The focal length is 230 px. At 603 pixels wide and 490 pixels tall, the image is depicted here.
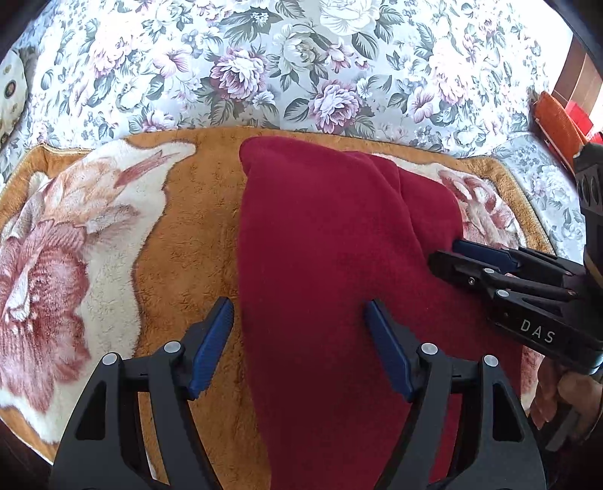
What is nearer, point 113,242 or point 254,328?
point 254,328

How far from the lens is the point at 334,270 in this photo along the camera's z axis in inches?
4.70

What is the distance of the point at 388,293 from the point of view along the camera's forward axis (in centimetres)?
11.9

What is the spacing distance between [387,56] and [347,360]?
41.1 centimetres

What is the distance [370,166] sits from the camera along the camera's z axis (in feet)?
0.52

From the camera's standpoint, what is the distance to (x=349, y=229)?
132 mm

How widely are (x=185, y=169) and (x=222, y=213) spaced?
0.10 m

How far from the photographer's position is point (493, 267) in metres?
0.10

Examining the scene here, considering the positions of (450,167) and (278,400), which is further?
(450,167)

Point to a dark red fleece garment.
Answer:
(323, 256)

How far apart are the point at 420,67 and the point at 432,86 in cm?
4.1

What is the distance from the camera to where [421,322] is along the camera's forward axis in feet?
0.37

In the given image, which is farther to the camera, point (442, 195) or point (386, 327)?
point (442, 195)

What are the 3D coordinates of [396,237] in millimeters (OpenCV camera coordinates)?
(61, -6, 136)

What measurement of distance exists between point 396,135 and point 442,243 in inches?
11.12

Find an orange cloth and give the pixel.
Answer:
(554, 117)

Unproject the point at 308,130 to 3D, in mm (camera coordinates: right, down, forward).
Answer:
(15, -184, 334)

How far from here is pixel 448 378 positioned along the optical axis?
2.11 inches

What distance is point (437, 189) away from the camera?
0.551ft
